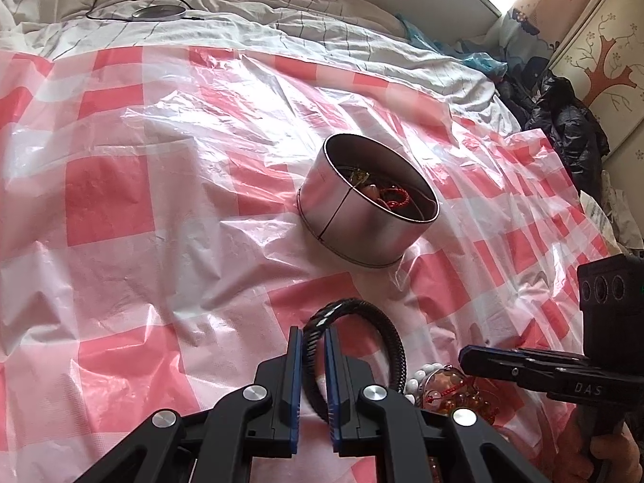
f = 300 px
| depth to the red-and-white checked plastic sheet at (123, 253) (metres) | 0.142 |
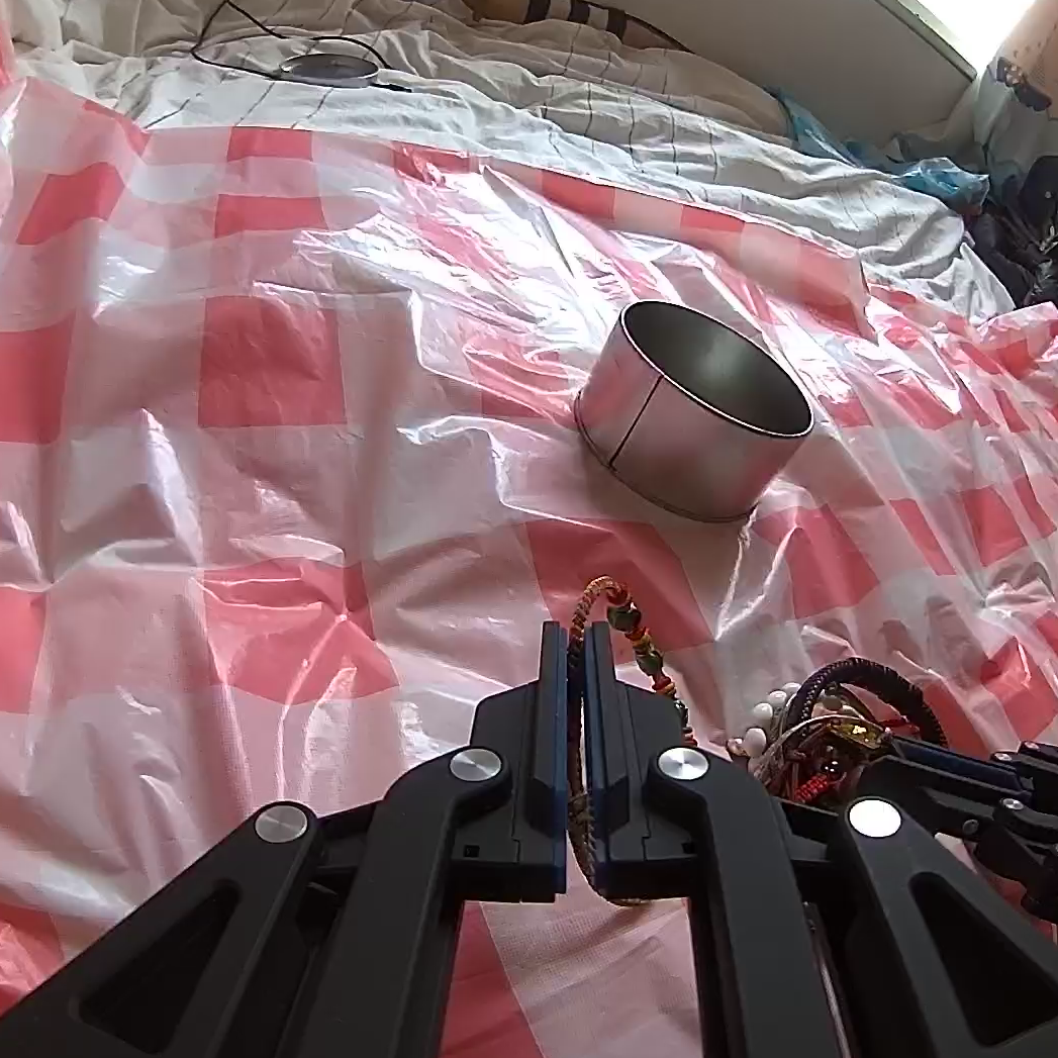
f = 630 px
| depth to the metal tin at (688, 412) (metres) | 0.231 |
